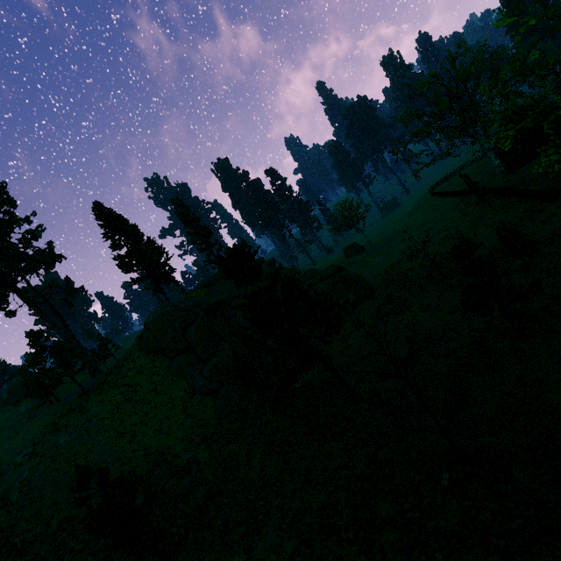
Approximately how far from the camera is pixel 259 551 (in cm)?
1166

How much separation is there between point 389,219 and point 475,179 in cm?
2177

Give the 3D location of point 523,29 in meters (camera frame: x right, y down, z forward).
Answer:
(9.33, -9.63, 10.76)

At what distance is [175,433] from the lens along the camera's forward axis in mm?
22766

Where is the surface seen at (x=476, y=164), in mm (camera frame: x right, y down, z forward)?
(43587, -25840, 62406)

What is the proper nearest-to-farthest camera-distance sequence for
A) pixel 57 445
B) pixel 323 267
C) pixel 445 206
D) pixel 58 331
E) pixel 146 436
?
pixel 146 436, pixel 57 445, pixel 58 331, pixel 445 206, pixel 323 267

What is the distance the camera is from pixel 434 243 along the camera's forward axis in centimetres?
3434

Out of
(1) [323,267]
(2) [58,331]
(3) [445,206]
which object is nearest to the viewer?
(2) [58,331]

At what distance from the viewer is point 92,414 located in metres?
26.0

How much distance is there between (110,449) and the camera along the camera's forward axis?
907 inches

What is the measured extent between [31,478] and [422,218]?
5937cm

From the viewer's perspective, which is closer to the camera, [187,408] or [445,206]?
[187,408]

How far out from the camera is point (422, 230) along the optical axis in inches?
1682

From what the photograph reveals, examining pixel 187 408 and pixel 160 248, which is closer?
pixel 187 408

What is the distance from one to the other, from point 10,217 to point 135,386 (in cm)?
3382

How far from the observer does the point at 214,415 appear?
22938mm

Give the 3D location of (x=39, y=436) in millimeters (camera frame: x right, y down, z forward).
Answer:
(-23456, 15253, 27344)

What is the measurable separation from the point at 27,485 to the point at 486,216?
166 feet

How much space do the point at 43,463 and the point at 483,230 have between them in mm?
47242

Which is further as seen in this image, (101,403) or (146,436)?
(101,403)

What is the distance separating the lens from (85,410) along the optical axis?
1056 inches

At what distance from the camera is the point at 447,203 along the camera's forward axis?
157 feet

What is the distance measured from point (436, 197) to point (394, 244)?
21.3 metres
